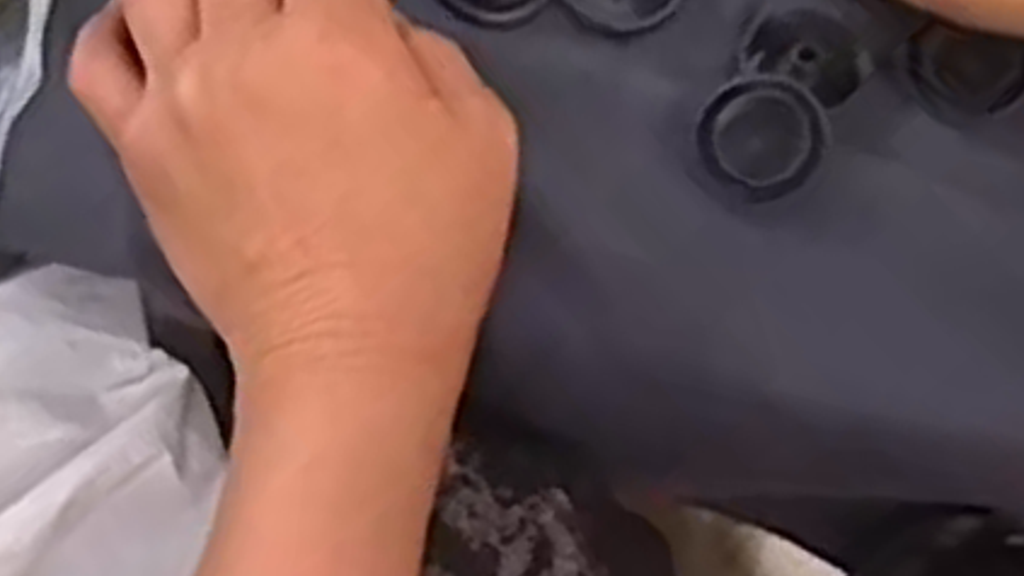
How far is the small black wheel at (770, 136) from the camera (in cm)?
39.2
